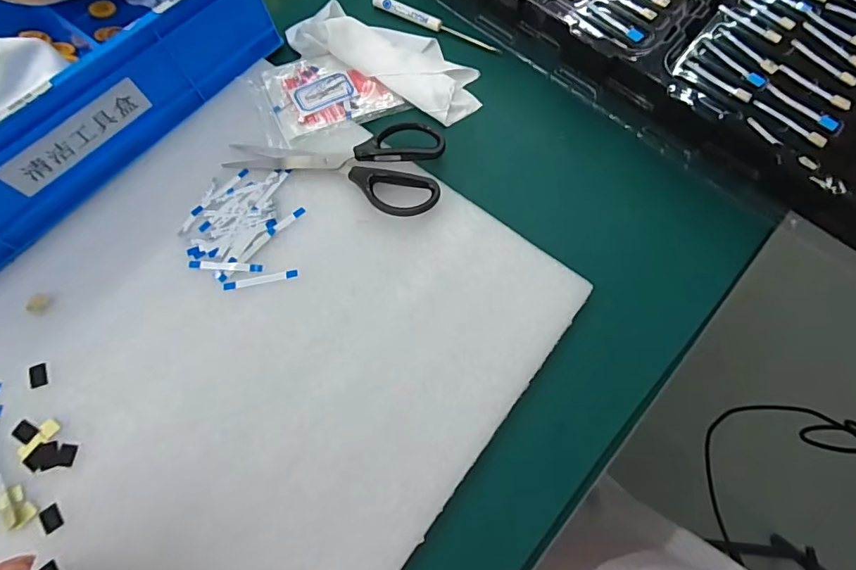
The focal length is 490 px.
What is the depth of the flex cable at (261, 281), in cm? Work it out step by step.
Edge pixels: (222, 286), (298, 272)
True span across the line of sight ≈ 5.3 cm
Span in the image = √((298 - 222)² + (286 - 272)²) = 77 px
Depth = focal length × true span / span in the image = 490 × 5.3 / 77 = 33.7 cm
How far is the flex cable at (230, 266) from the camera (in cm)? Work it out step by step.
Edge pixels: (188, 264), (263, 269)
True span across the line of sight ≈ 5.2 cm
Span in the image = √((263 - 188)² + (269 - 264)²) = 75 px
Depth = focal length × true span / span in the image = 490 × 5.2 / 75 = 34.0 cm
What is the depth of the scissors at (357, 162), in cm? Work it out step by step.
Edge pixels: (231, 148), (445, 148)
True span across the line of sight ≈ 16.2 cm
Span in the image = 445 - 231 = 214 px
Depth = focal length × true span / span in the image = 490 × 16.2 / 214 = 37.1 cm
